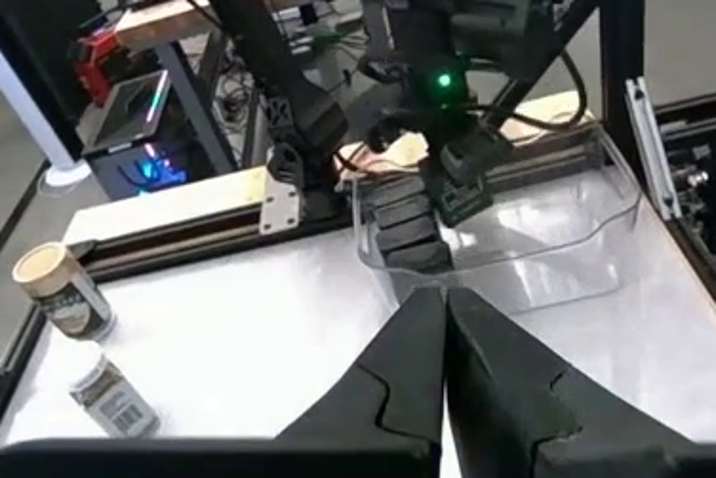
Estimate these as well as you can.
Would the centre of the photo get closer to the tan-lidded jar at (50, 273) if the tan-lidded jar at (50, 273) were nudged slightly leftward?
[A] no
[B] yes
[A]

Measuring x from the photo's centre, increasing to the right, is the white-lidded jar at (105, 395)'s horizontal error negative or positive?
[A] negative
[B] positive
[A]

